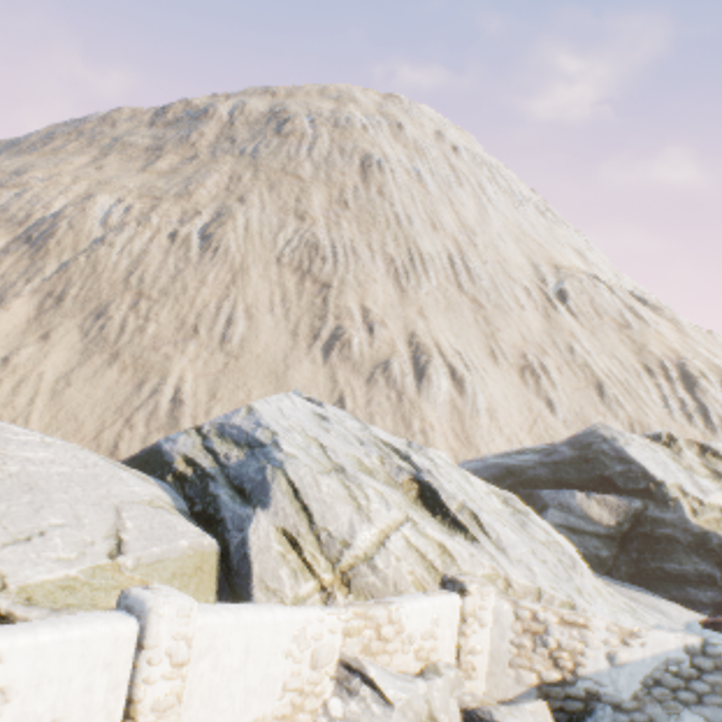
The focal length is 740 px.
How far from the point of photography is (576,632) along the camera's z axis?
13509 mm

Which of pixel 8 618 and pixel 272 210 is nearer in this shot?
pixel 8 618

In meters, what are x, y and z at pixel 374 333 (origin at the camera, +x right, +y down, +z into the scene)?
(0.72, -2.07, 50.79)

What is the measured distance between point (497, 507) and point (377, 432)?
3809 millimetres

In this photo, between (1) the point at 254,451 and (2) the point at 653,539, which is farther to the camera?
(2) the point at 653,539

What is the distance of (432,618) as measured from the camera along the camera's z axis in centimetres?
1242

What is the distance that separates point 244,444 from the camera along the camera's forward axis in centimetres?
1574

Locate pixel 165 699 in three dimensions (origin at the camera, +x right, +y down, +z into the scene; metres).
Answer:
(-2.15, 3.62, 8.28)

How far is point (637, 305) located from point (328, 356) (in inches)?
1333

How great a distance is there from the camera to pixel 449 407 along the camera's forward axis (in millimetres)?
46455

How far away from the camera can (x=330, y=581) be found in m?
13.4

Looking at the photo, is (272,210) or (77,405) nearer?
(77,405)

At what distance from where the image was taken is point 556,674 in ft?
44.0

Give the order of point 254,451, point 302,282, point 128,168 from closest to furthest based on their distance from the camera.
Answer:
point 254,451 → point 302,282 → point 128,168

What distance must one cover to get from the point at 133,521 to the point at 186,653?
4478 millimetres

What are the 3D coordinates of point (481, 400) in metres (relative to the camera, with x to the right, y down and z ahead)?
(7.28, 2.24, 48.18)

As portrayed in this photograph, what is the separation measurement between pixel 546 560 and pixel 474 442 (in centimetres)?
2636

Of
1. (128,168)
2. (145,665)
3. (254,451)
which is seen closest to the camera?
(145,665)

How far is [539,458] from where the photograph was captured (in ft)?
98.0

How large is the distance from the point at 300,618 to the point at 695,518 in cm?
1963

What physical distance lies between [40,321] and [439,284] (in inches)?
1194

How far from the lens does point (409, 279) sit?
2304 inches

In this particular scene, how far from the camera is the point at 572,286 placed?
6722cm
